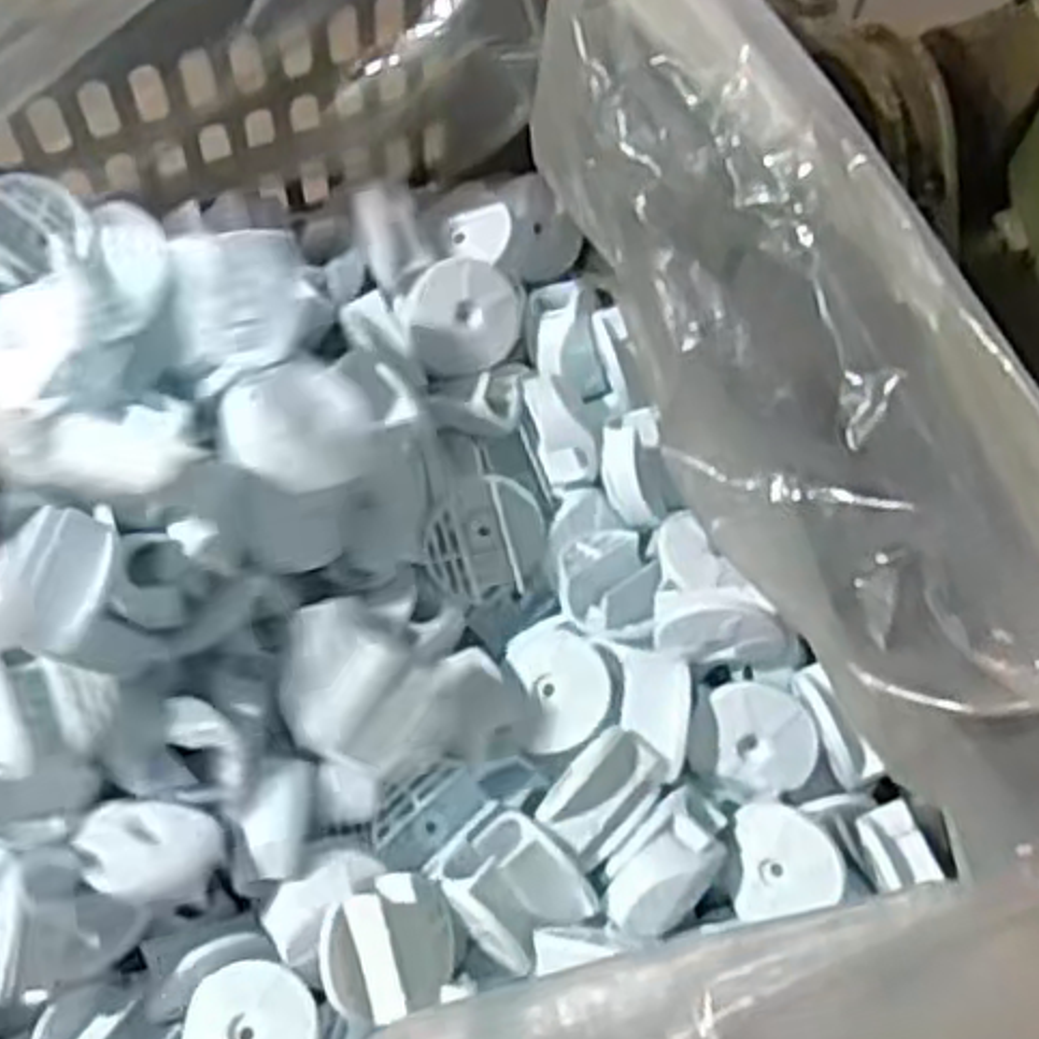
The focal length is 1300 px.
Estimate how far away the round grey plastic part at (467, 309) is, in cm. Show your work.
Edges: (397, 315), (524, 315)
Actual size ≈ 5.2 cm
Size in pixels = 524 - 397 = 127 px
Distance = focal length × actual size / size in pixels = 1300 × 5.2 / 127 = 53.2 cm
